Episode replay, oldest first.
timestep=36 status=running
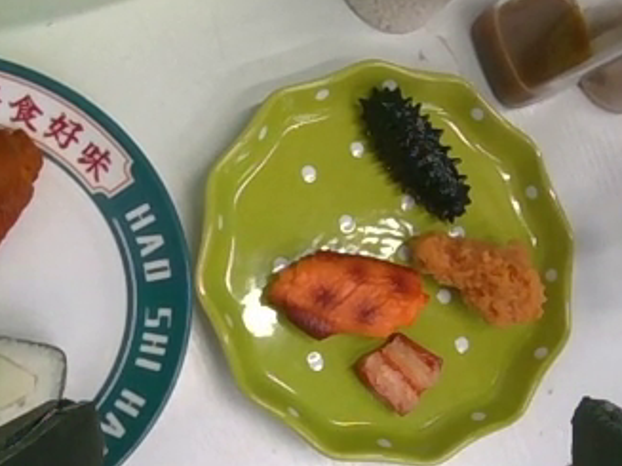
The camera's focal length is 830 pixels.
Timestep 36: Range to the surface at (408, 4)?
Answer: Roughly 0.408 m from the viewpoint.
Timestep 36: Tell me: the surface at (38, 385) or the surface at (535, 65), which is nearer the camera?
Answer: Going with the surface at (38, 385).
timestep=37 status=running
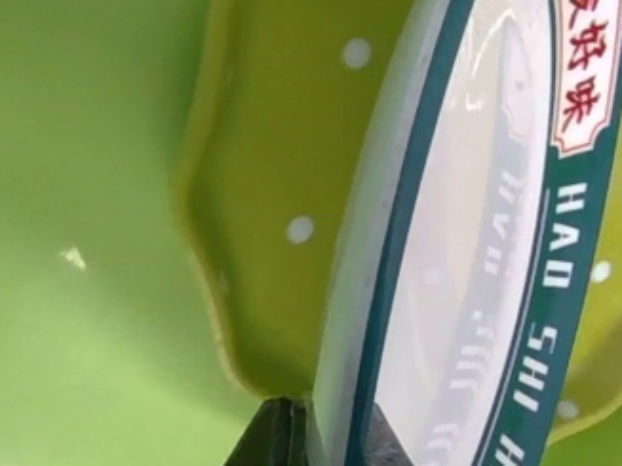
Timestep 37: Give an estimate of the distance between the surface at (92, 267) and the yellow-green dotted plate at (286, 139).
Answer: They're about 0.062 m apart.
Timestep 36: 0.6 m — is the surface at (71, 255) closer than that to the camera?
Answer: yes
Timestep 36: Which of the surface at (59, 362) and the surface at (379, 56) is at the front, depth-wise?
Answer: The surface at (59, 362) sits closer.
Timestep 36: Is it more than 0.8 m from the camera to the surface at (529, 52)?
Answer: no
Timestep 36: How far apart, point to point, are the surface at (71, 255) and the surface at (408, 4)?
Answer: Looks like 0.197 m.
